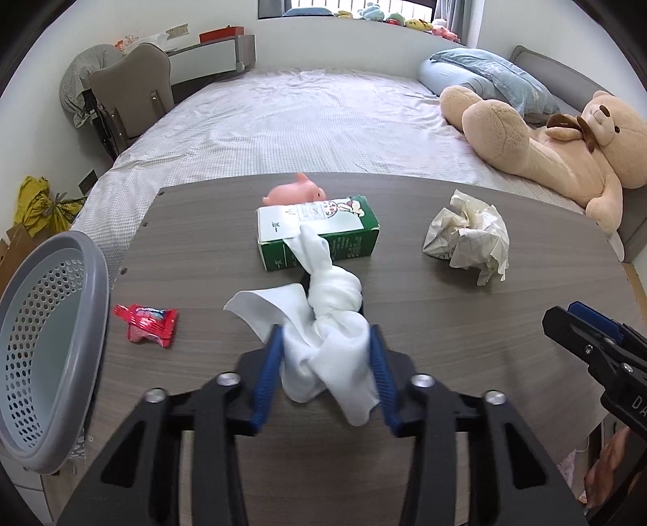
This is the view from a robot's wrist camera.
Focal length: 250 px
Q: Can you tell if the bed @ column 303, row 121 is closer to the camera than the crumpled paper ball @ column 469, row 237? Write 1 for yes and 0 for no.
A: 0
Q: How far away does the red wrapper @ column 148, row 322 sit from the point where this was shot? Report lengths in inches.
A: 5.1 in.
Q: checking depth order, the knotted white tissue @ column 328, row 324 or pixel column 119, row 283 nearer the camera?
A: The knotted white tissue @ column 328, row 324.
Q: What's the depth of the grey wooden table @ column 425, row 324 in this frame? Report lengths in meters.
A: 0.153 m.
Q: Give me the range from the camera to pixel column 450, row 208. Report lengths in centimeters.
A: 22.3 cm.
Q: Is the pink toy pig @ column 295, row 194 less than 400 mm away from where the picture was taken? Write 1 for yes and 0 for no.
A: 1
